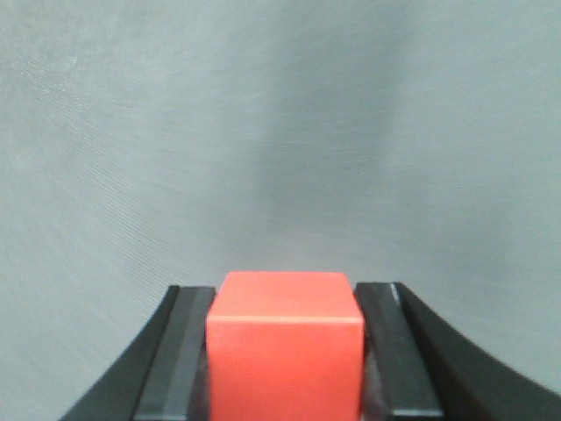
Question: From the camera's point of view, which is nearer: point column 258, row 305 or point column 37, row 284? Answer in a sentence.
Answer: Looking at point column 258, row 305 and point column 37, row 284, the camera sits closer to point column 258, row 305.

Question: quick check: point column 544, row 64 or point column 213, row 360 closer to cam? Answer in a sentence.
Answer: Of point column 544, row 64 and point column 213, row 360, the one in front from the camera's view is point column 213, row 360.

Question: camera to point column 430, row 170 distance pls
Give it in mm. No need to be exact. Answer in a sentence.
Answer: In this image, the depth of point column 430, row 170 is roughly 211 mm.

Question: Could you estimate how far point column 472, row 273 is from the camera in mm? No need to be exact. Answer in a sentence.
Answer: Relative to the camera, point column 472, row 273 sits at a depth of 206 mm.

